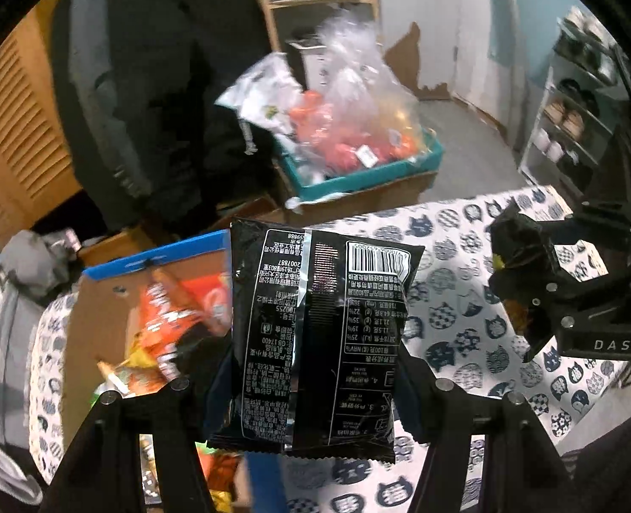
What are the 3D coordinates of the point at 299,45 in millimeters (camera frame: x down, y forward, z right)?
(-562, 526, -38)

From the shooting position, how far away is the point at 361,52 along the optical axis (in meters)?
0.353

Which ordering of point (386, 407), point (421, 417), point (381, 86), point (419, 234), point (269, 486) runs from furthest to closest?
point (381, 86), point (419, 234), point (269, 486), point (386, 407), point (421, 417)

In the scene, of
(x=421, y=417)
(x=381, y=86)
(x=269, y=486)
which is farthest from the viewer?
(x=381, y=86)

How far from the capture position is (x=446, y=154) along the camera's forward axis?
3.629ft

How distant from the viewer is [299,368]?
0.090 m

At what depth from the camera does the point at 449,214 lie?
1.195 ft

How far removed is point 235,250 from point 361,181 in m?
0.428

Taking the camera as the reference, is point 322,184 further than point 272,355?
Yes

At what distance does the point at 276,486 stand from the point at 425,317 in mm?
255

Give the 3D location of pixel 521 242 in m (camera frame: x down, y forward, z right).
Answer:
(-0.010, 0.119, 0.123)

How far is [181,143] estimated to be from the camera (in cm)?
43.3

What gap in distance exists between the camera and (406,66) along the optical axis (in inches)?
49.63

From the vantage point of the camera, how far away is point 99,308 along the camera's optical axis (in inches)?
10.24

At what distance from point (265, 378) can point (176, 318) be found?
0.140m

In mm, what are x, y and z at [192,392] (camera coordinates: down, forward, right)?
(43, 69, -40)

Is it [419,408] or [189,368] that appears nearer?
[419,408]

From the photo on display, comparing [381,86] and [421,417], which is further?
[381,86]

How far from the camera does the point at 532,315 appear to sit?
116 millimetres

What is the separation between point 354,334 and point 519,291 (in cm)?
10.9

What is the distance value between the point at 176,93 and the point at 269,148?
0.819ft

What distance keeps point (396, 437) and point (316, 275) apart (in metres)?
0.229

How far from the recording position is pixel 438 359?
0.266 meters
